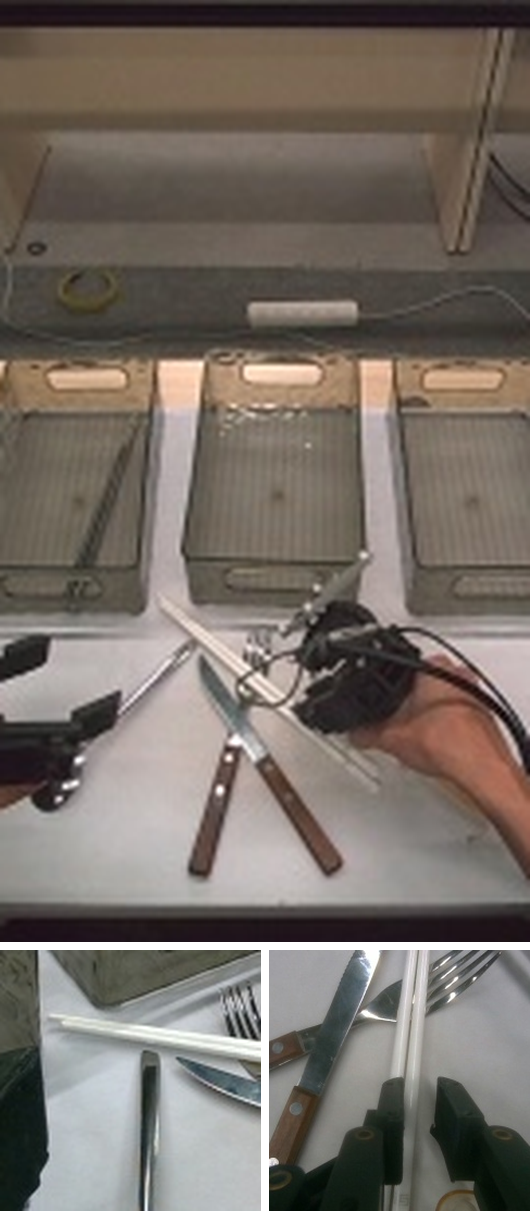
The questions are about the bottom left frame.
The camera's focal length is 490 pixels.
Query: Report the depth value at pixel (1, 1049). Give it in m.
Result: Around 0.232 m.
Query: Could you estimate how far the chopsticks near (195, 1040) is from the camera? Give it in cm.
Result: The depth is 26.4 cm.
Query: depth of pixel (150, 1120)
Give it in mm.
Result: That's 228 mm.
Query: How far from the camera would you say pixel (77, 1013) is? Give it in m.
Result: Its depth is about 0.275 m.
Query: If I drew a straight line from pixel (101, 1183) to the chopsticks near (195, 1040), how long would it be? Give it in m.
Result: The distance is about 0.095 m.
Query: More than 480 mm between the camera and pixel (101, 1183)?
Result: no
